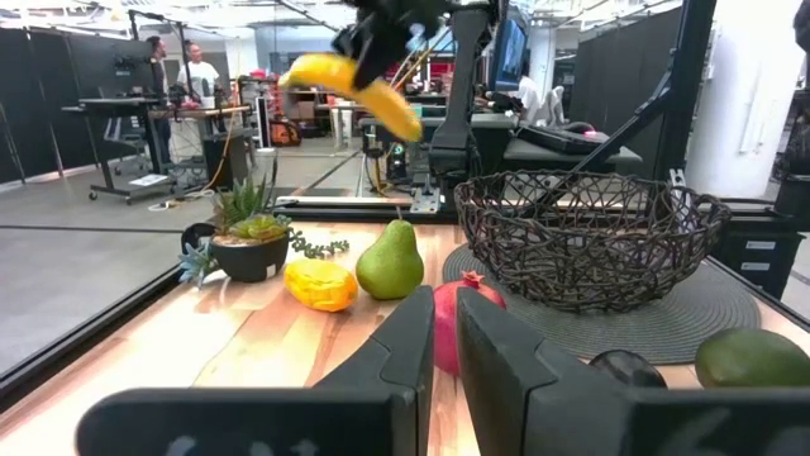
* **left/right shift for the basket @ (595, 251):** 0.174 m to the right
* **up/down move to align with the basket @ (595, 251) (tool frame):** 0.100 m down
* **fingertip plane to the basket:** 0.278 m
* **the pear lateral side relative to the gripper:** left
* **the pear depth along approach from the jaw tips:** 0.342 m
